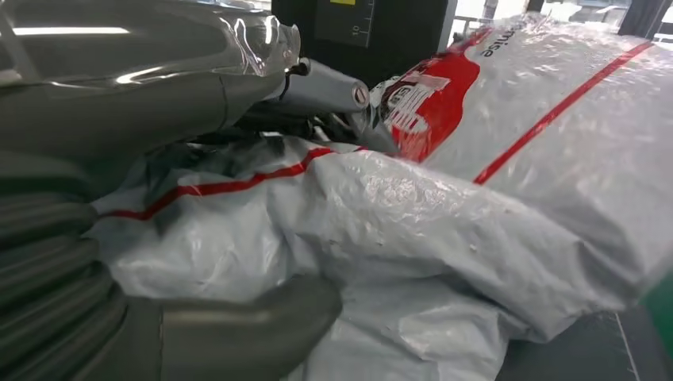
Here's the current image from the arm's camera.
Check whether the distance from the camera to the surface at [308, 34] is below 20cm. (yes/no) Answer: No.
